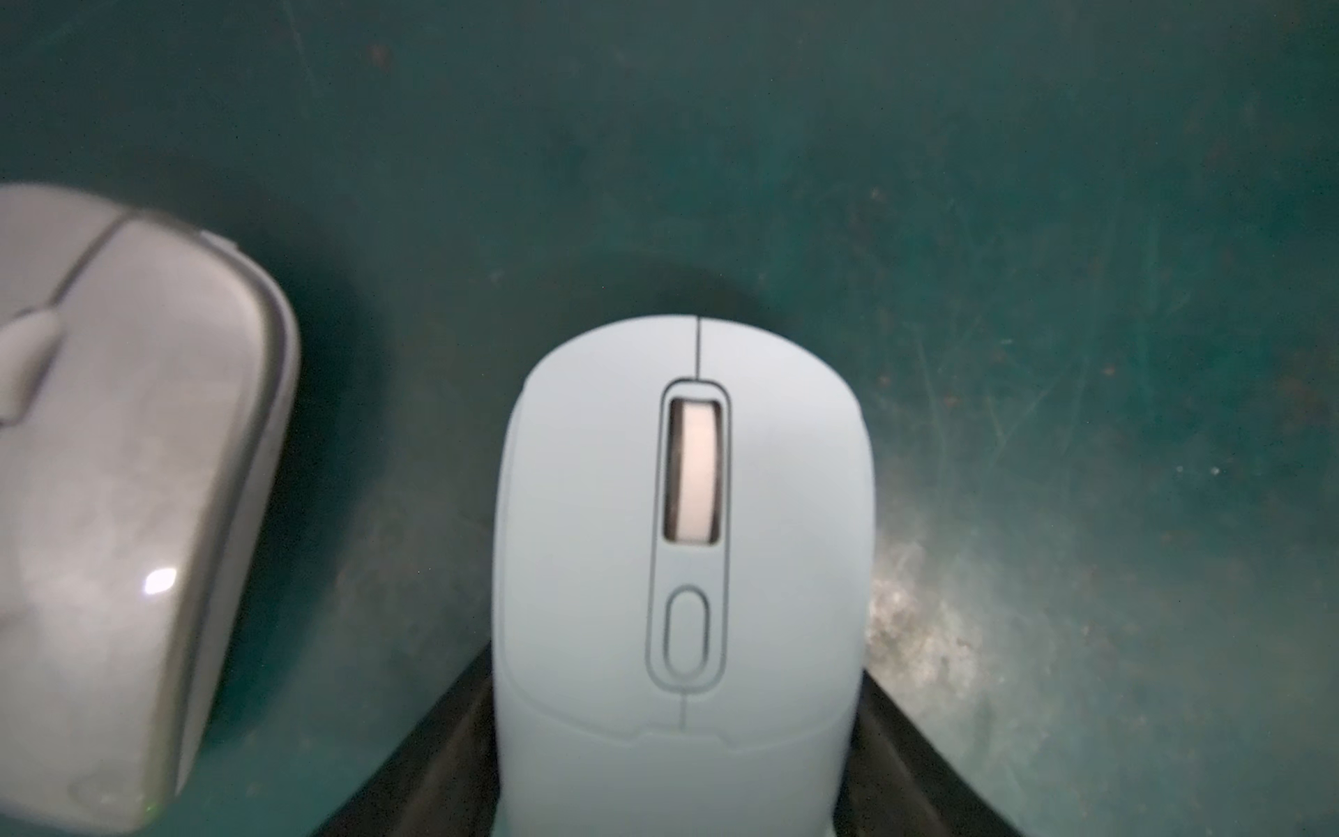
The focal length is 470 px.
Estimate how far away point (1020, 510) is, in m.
0.095
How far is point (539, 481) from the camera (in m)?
0.066
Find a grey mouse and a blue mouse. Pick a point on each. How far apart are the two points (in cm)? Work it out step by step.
Grey mouse: at (123, 508), depth ≈ 6.9 cm
Blue mouse: at (685, 508), depth ≈ 6.5 cm
Difference across the image ≈ 8.3 cm
Depth difference = 6.9 − 6.5 = 0.4 cm
Straight-line distance = √(difference across the image² + depth difference²) = √(8.3² + 0.4²) = 8.3 cm
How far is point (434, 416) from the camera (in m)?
0.092
